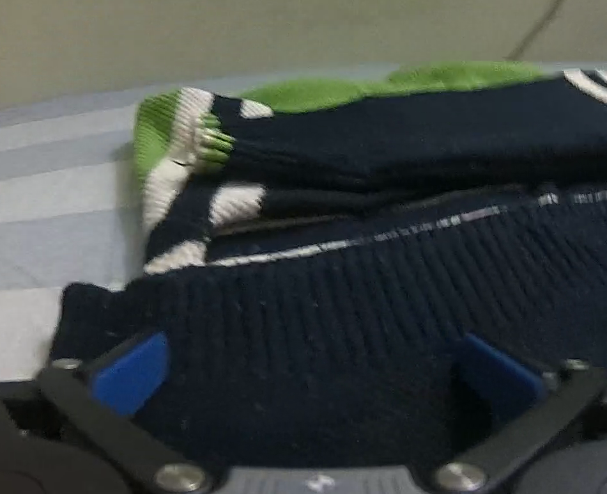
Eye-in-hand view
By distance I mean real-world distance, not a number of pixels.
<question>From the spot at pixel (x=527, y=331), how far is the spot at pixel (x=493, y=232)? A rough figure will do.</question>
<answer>5 centimetres.</answer>
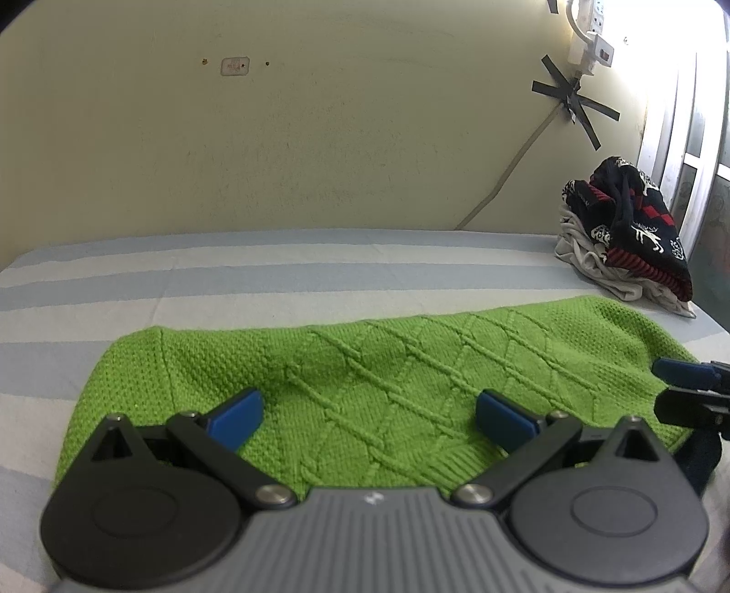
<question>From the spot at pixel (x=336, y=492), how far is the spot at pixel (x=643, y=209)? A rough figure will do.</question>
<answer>56 centimetres.</answer>
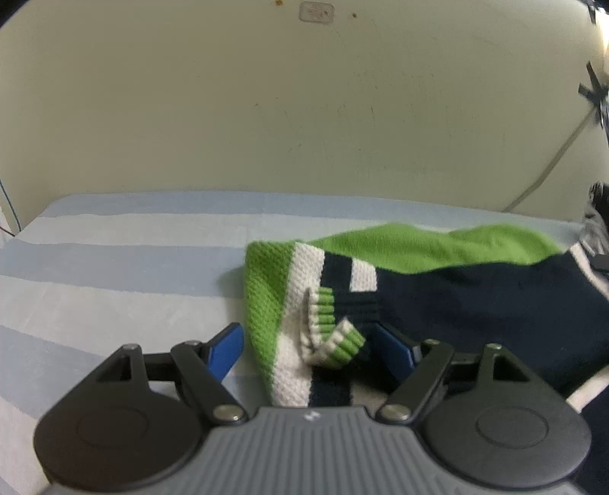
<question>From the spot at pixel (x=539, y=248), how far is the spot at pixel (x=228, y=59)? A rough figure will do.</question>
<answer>44 centimetres.</answer>
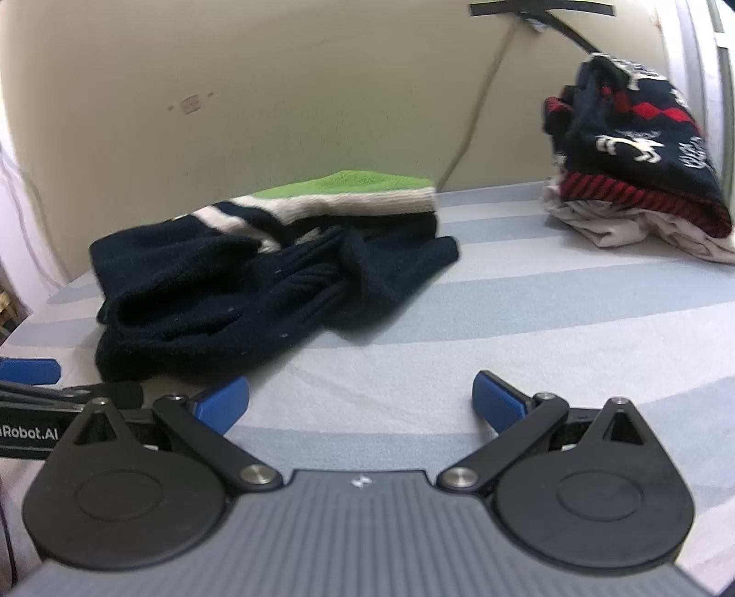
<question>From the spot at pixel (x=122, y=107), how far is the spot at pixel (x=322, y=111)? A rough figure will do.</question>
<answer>41 centimetres.</answer>
